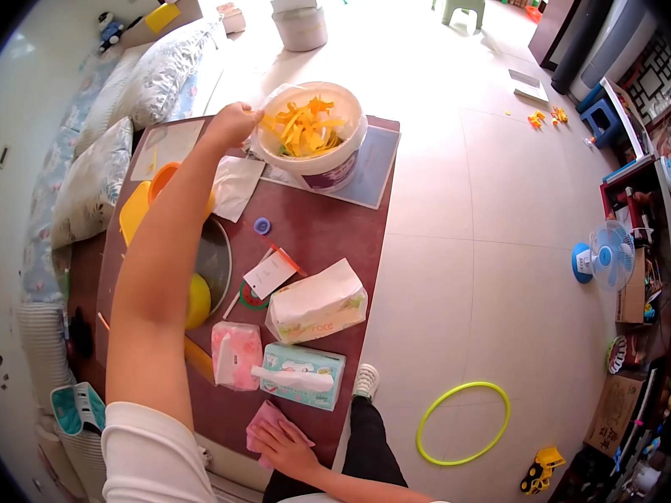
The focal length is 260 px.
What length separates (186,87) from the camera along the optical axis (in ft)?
3.499

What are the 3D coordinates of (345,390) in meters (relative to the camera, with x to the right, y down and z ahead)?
(0.018, 0.252, 0.422)

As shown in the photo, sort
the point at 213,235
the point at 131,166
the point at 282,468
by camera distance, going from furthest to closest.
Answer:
the point at 131,166
the point at 213,235
the point at 282,468

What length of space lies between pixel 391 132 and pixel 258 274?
374mm

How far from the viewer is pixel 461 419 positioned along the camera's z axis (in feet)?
3.207

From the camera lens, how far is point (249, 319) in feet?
1.510

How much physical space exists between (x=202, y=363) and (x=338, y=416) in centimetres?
30.4

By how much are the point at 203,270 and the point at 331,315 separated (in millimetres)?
294

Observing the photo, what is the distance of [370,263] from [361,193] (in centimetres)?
13.2

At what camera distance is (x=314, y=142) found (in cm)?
34.1

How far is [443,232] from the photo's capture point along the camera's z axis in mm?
1122

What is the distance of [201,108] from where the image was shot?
50.46 inches

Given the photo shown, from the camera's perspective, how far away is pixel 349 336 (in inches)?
16.87

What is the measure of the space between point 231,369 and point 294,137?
0.405 metres

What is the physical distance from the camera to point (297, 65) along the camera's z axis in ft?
4.000

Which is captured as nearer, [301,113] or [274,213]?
[301,113]

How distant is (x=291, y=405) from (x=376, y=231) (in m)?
0.363

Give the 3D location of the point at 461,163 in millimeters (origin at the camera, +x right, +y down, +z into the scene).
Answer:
(639, -449, 1149)

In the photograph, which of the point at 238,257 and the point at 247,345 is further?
the point at 238,257

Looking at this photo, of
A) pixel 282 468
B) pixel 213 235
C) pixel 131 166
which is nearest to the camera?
pixel 282 468

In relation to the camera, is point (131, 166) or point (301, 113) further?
point (131, 166)

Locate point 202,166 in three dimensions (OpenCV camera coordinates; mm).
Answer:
(-141, -91, 239)

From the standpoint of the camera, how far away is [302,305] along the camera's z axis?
370 mm
